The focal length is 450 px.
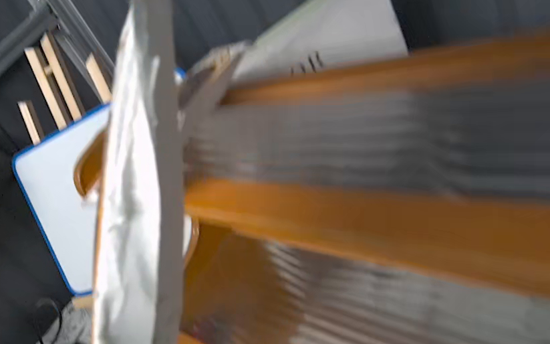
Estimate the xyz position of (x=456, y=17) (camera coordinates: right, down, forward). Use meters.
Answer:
(0.140, -0.119, 0.462)

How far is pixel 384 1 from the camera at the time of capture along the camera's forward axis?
39.3 cm

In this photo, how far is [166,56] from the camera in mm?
77

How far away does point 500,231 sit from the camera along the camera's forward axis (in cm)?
15.3

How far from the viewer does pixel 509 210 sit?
15.6cm

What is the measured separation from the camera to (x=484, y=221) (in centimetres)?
15.7

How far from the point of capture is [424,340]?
460mm

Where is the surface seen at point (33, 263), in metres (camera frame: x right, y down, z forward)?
(-0.432, 0.151, 0.721)

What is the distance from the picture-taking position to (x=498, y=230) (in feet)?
0.501

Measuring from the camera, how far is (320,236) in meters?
0.178

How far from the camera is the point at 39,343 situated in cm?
68.7
